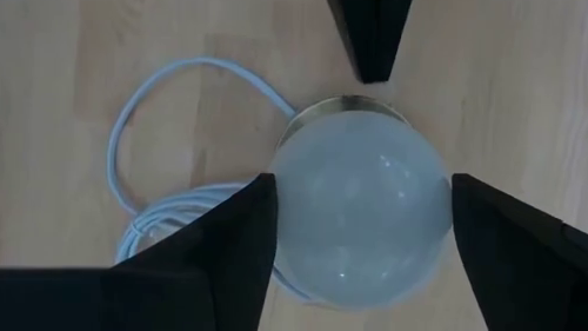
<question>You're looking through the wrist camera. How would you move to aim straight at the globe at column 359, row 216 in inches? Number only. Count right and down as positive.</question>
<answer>[-0.1, 0.1]</answer>
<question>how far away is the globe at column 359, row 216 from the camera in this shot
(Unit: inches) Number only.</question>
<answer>3.9</answer>
